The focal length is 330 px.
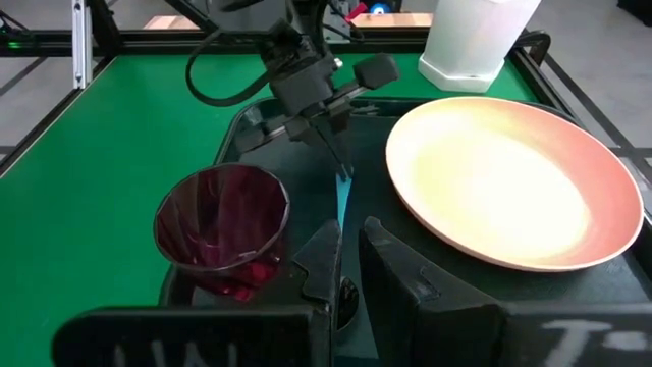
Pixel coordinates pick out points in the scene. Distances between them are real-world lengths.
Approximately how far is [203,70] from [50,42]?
337 mm

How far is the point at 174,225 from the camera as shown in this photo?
233mm

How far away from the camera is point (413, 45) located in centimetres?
59.1

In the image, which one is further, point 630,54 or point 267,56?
point 630,54

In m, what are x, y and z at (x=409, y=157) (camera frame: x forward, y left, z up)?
(0.390, -0.100, 0.028)

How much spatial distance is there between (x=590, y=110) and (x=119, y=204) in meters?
2.31

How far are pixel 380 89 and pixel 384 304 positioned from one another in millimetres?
478

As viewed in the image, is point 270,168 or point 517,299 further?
point 270,168

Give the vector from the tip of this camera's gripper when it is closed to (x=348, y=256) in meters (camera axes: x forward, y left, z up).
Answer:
(0.209, -0.013, -0.053)

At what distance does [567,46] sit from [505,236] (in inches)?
109.68

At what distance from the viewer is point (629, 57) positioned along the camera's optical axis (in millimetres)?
2237

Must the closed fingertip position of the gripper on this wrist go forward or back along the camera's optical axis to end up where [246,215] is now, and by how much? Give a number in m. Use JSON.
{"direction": "forward", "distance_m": 0.162}

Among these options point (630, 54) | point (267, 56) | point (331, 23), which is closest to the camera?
point (267, 56)

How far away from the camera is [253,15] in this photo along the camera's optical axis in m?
0.26

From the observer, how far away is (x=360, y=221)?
0.34 meters

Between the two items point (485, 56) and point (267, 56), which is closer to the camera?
point (267, 56)

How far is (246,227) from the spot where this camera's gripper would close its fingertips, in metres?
0.18

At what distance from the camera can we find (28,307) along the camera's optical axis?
0.29m

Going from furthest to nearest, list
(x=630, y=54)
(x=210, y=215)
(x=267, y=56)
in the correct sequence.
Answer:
(x=630, y=54)
(x=267, y=56)
(x=210, y=215)

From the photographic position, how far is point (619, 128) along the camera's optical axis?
1731mm

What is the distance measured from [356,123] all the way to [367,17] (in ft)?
1.10

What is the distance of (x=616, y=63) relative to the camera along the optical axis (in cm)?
219.0

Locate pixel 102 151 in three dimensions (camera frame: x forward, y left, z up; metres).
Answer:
(0.434, 0.291, 0.039)

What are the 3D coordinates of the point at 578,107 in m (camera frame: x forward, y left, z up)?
(1.866, -1.442, 0.417)

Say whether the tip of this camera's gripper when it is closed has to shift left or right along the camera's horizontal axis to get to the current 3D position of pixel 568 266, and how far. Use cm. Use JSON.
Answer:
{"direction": "right", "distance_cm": 18.6}

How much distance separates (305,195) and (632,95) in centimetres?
246.9

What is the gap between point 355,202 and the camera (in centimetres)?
36.3
